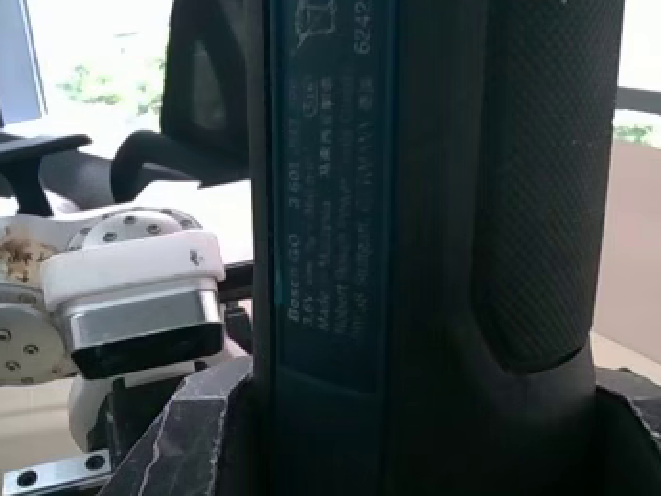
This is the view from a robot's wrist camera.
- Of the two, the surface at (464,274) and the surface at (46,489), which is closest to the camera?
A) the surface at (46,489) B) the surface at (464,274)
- B
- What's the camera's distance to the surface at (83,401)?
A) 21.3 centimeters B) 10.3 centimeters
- A
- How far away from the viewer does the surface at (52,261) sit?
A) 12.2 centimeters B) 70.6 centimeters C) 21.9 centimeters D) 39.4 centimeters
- C
